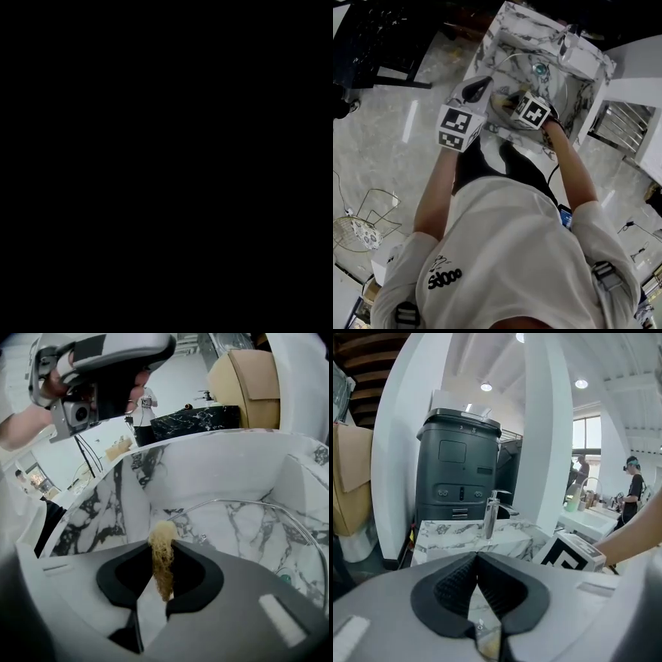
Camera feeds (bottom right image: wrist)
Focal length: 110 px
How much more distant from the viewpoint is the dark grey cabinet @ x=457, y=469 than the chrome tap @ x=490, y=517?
~26.8cm

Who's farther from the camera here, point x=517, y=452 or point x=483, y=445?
point x=517, y=452

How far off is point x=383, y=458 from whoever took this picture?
~36.2cm

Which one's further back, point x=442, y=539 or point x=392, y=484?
point x=392, y=484

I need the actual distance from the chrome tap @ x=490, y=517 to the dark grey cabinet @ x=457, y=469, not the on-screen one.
~41.3cm

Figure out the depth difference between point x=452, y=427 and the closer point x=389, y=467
~14.2cm

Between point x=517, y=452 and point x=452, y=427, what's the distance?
~59.0cm

